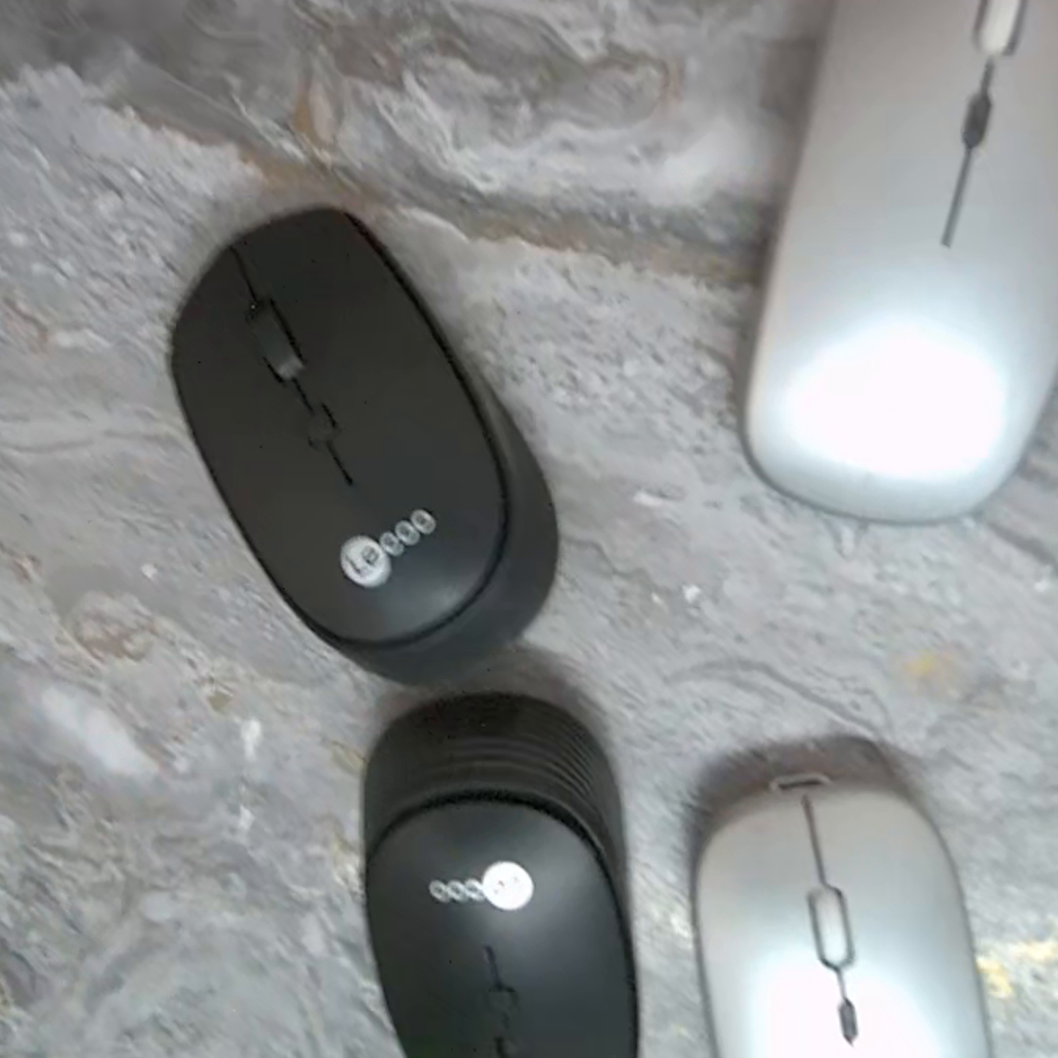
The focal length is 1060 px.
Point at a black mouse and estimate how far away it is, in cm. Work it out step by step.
Pixel: (374, 472)
Opposite edges: (223, 249), (490, 651)
Apparent span = √((490 - 223)² + (651 - 249)²) = 483 px
Actual span ≈ 9.5 cm
Distance from the camera = focal length · actual span / apparent span = 1060 · 9.5 / 483 = 20.8 cm
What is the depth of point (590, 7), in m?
0.21
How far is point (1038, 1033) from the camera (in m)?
0.24
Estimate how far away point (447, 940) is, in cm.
22.4
